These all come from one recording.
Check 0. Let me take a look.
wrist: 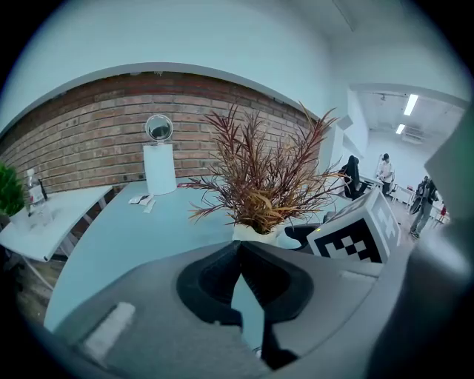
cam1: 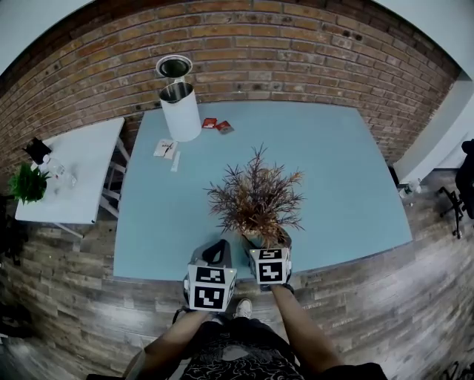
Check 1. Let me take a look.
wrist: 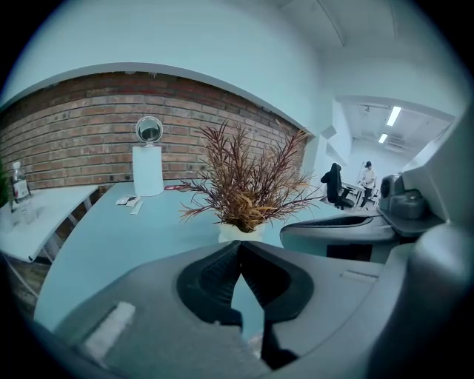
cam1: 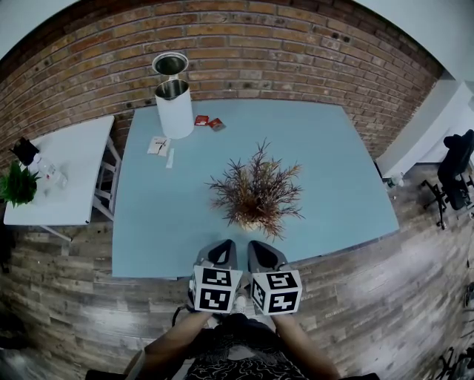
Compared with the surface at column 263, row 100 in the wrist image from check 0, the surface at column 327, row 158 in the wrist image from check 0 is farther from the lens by 0.55 meters.
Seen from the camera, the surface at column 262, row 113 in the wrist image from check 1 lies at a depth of 0.83 meters.
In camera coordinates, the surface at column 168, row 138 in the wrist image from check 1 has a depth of 0.65 meters.
